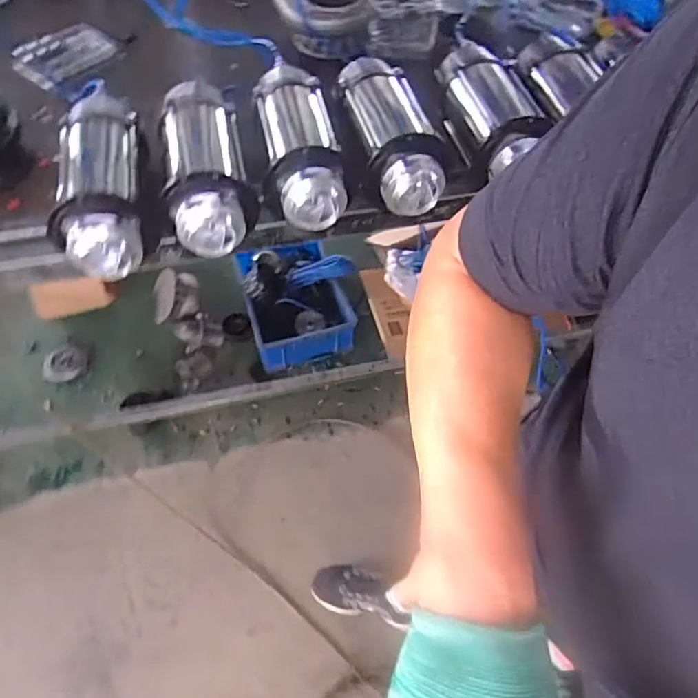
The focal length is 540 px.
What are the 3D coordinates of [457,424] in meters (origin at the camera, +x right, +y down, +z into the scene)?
(0.070, 0.048, 0.345)

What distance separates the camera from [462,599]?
0.300 m

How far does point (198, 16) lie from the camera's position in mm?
1210

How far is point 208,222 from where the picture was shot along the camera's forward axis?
744 mm

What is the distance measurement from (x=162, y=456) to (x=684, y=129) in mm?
1502

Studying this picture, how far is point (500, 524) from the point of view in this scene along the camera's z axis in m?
0.314

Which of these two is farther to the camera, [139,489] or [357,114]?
[139,489]

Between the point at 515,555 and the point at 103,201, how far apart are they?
676 millimetres

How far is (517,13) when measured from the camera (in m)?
1.213

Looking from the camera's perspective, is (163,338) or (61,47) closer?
(61,47)

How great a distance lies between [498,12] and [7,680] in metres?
1.887

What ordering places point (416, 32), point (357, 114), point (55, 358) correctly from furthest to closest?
point (55, 358) → point (416, 32) → point (357, 114)

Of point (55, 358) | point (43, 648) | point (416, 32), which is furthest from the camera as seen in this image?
point (55, 358)

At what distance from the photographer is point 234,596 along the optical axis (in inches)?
51.32

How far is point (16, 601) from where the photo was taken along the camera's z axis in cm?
132.3

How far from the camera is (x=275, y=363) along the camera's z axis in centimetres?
161.9

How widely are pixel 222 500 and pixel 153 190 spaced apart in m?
0.844

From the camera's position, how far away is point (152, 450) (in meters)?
1.505

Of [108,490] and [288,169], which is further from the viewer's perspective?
[108,490]

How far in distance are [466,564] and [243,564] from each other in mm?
1177

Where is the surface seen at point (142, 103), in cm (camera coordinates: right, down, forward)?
(-42.2, -50.3, 110.2)

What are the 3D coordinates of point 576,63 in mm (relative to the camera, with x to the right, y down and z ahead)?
(408, -512, 965)

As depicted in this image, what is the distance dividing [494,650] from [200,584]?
1.180m
